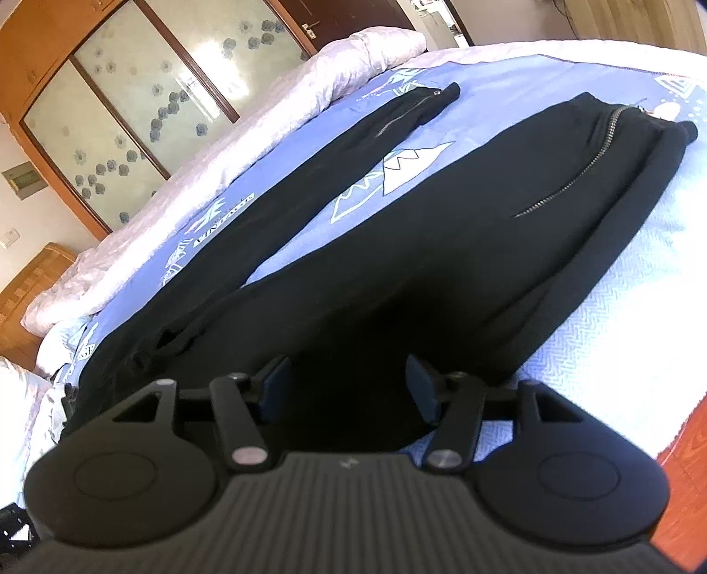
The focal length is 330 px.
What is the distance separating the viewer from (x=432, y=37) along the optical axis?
6.584ft

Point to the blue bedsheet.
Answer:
[619, 309]

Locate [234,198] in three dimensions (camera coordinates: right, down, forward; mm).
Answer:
(-260, -218, 774)

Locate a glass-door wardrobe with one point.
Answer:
(133, 88)

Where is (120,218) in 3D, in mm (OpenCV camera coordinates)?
(-1724, -535, 2140)

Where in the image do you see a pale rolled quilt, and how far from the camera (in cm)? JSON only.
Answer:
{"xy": [199, 177], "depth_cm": 96.0}

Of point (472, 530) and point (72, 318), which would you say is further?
point (72, 318)

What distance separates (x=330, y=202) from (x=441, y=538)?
0.387 metres

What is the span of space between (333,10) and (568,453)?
8.388 ft

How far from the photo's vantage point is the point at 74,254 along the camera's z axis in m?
1.600

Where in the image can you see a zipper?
(610, 134)

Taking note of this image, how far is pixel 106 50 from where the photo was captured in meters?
1.351

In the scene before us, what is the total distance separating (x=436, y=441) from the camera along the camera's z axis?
0.201ft

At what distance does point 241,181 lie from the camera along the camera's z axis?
33.91 inches

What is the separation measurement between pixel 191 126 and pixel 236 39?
670mm

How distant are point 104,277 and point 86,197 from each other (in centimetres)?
152.9

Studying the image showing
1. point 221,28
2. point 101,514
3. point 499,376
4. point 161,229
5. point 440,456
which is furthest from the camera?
point 221,28

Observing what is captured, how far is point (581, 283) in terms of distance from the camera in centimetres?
13.7

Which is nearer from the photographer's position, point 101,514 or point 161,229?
point 101,514

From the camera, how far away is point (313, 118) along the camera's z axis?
35.60 inches

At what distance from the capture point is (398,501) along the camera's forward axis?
1.78 inches
